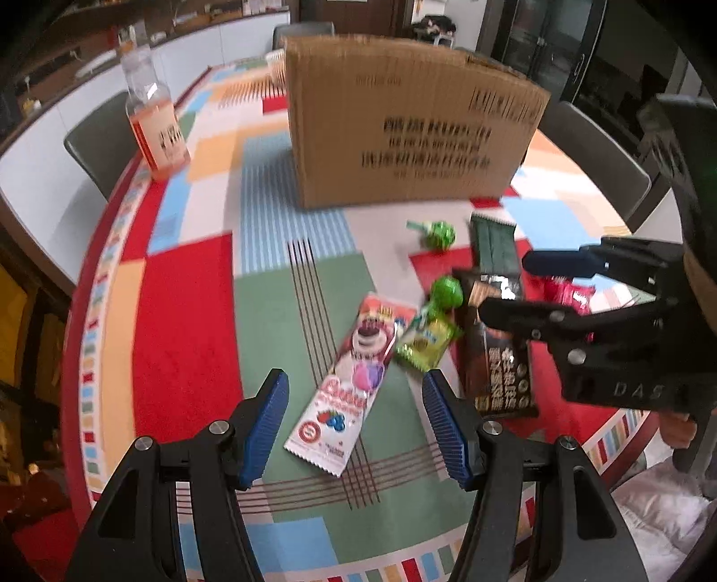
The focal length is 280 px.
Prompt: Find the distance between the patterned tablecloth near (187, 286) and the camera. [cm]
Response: ~20.4 cm.

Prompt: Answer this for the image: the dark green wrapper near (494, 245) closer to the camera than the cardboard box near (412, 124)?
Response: Nope.

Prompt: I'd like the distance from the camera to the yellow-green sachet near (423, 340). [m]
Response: ~0.182 m.

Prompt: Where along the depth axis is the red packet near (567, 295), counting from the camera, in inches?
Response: ~7.5 in.

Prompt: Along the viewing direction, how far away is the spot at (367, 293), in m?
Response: ~0.210 m.

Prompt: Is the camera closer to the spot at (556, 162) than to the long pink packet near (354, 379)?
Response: Nope.

